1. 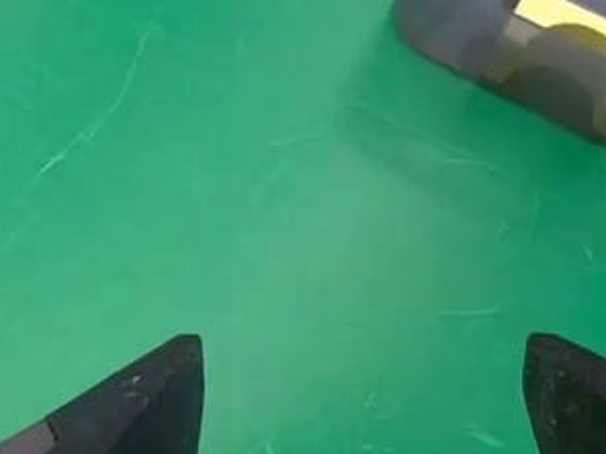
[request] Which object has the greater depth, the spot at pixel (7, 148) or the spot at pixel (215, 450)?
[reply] spot at pixel (7, 148)
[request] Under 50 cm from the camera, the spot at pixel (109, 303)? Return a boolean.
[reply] True
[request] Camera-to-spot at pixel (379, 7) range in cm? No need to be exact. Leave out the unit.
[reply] 29
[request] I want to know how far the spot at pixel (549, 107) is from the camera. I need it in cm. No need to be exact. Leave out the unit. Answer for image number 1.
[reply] 27
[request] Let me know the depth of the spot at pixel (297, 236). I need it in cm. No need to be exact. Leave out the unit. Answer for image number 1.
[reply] 26
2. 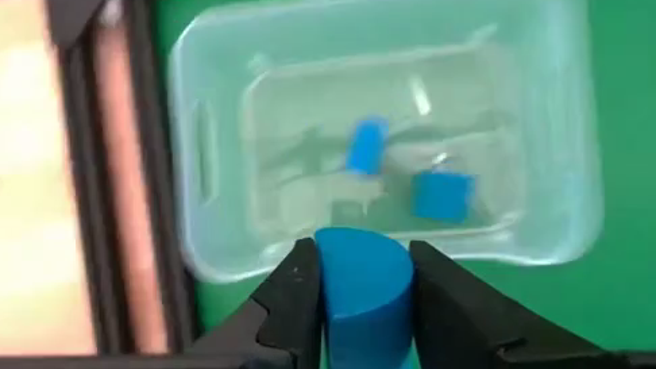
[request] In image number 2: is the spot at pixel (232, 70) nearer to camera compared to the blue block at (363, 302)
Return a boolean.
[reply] False
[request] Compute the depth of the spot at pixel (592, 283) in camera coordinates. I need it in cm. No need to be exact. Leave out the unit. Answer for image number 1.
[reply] 26
